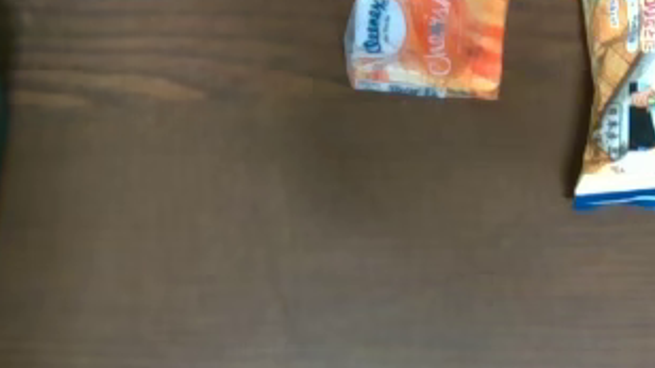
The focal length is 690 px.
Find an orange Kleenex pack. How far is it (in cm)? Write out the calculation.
Position in the image: (428, 18)
Edge pixels: (348, 29), (503, 42)
Span in pixels = sqrt((503 - 348)**2 + (42 - 29)**2) = 156 px
Actual span ~ 7.3 cm
Distance from the camera = focal length * actual span / span in pixels = 690 * 7.3 / 156 = 32.3 cm
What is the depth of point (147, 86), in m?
0.356
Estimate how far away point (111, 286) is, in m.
0.346
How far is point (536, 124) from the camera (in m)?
0.344
